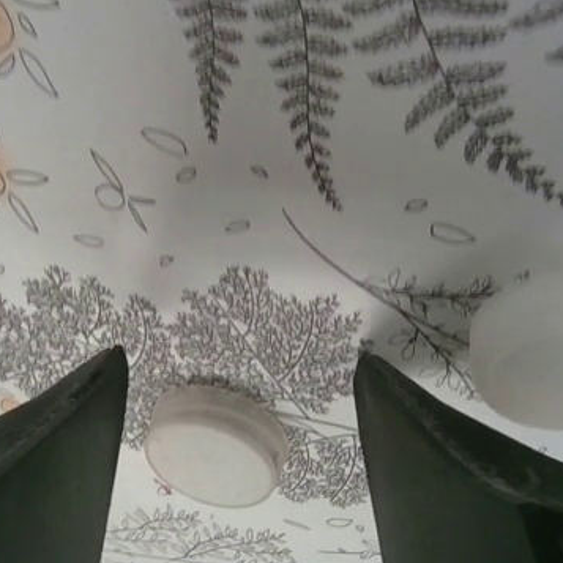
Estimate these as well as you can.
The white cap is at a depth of 6.5 inches.
